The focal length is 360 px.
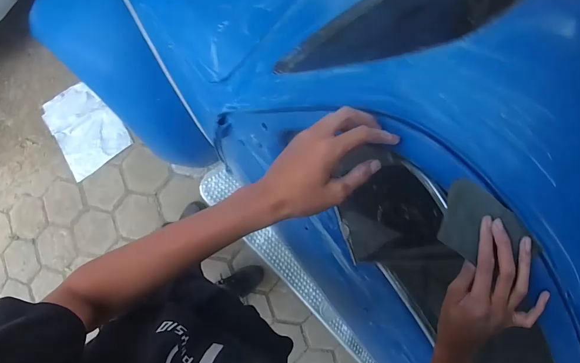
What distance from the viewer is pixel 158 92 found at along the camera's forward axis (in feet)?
2.860

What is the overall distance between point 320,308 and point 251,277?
31.2cm

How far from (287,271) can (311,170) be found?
0.962 metres

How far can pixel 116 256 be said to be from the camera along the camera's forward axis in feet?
1.042

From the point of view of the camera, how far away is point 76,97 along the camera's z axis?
139.2 cm

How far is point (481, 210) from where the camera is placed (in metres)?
0.324

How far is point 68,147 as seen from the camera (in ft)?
4.483

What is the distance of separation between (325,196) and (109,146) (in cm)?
131.6

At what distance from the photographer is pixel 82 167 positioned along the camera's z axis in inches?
53.79

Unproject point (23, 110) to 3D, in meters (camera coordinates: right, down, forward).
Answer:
(-1.228, -0.383, 1.351)

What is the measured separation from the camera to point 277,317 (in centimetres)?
144.5

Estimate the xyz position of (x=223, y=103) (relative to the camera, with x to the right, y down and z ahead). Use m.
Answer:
(-0.123, -0.152, 0.682)

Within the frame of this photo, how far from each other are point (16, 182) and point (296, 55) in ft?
4.682

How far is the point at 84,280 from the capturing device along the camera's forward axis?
301mm

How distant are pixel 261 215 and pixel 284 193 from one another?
30mm

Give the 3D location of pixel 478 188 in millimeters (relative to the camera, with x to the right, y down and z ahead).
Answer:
(191, 2, 327)

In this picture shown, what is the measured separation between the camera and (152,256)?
0.325 m
